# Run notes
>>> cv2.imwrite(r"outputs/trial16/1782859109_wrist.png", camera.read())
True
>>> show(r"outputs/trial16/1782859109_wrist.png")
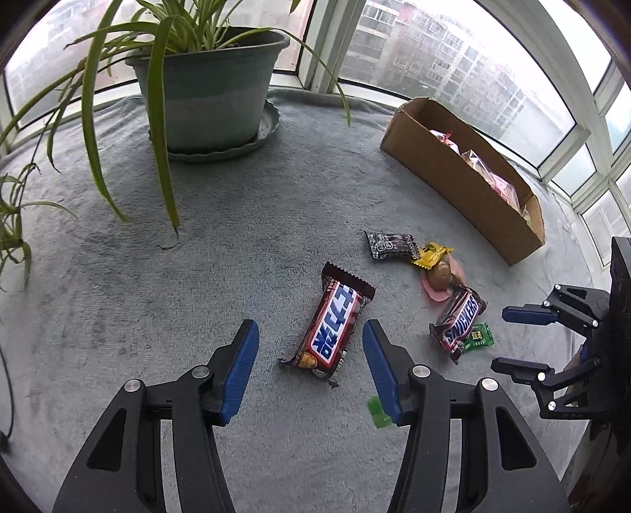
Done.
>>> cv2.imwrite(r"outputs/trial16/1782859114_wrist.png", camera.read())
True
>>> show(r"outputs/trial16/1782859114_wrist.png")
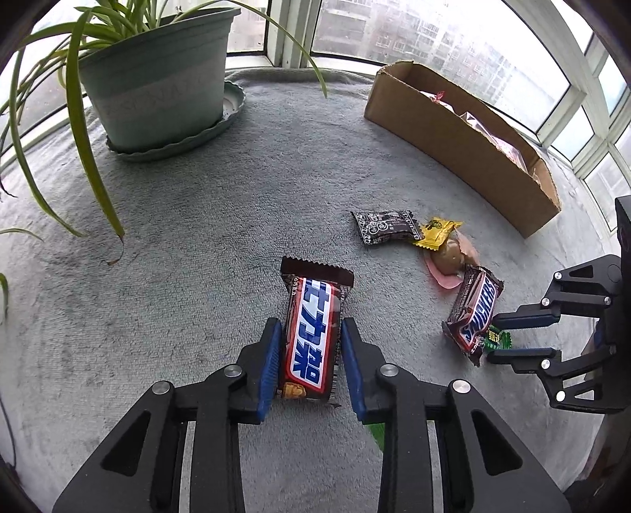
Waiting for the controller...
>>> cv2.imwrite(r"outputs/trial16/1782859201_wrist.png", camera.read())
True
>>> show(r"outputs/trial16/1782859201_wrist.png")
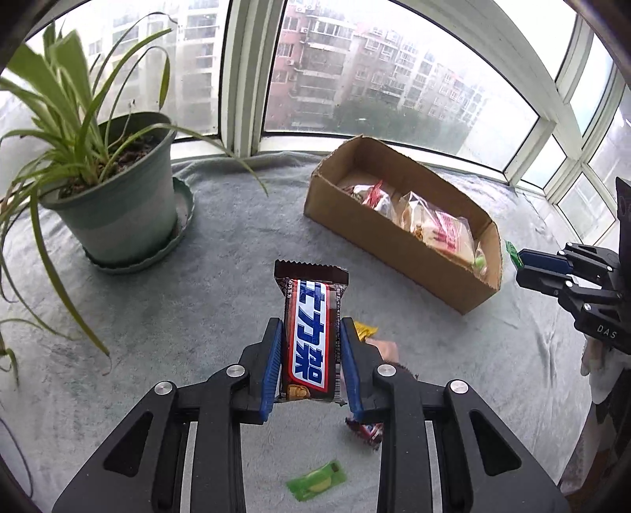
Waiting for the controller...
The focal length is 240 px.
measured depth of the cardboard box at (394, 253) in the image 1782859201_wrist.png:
0.256 meters
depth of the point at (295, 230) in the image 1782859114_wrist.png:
0.153 meters
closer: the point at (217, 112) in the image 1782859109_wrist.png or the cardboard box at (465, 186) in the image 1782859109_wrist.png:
The point at (217, 112) in the image 1782859109_wrist.png
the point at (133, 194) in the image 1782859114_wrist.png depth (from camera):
0.147 meters
